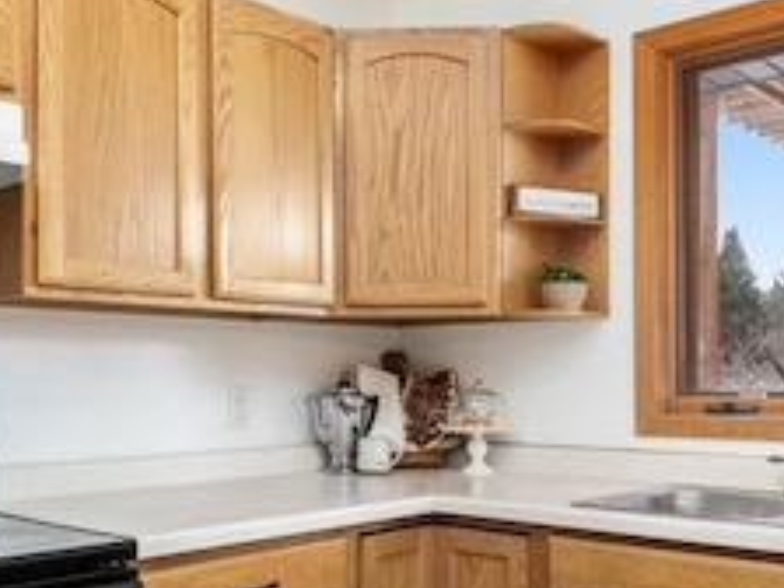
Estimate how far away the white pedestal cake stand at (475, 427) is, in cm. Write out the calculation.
Edge pixels: (491, 386), (462, 471)
Actual size ≈ 25.7 cm
Apparent size = √((491 - 462)² + (471 - 386)²) = 90 px
Focal length ≈ 1050 px
Distance = focal length · actual size / apparent size = 1050 · 25.7 / 90 = 299.8 cm
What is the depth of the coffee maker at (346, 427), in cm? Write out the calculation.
Edge pixels: (342, 383), (342, 473)
Actual size ≈ 25.8 cm
Apparent size = 473 - 383 = 90 px
Distance = focal length · actual size / apparent size = 1050 · 25.8 / 90 = 301.0 cm
